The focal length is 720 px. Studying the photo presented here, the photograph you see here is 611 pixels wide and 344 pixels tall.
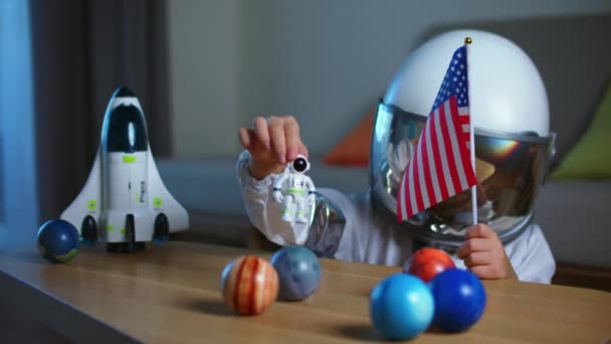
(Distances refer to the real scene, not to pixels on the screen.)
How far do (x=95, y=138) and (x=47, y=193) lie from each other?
0.28 meters

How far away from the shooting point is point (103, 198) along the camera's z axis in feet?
3.75

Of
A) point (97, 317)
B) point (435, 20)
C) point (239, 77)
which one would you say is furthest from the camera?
point (239, 77)

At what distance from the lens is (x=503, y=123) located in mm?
1198

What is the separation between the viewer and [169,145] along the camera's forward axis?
10.3ft

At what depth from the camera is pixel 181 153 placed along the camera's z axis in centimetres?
339

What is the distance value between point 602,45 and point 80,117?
6.35ft

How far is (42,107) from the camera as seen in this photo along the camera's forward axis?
2.69 meters

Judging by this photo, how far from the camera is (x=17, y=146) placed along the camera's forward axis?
2.71 meters

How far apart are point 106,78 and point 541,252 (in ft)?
6.63

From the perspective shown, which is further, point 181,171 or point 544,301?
point 181,171

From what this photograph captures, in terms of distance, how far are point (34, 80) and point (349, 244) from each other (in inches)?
70.4

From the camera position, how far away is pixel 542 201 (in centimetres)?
189

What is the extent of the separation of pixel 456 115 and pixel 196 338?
462mm

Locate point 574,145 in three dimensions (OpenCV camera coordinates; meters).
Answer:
(0.87, -0.09, 2.34)

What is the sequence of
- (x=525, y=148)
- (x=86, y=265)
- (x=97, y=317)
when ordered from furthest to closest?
1. (x=525, y=148)
2. (x=86, y=265)
3. (x=97, y=317)

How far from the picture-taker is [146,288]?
2.78 ft

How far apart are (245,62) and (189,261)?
270 centimetres

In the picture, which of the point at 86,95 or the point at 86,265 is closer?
the point at 86,265

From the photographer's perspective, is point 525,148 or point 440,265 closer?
point 440,265

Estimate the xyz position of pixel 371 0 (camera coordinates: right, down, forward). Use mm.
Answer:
(290, -754, 3168)

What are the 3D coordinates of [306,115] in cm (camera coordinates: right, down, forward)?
(0, -27, 339)

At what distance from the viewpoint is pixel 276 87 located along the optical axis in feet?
11.5
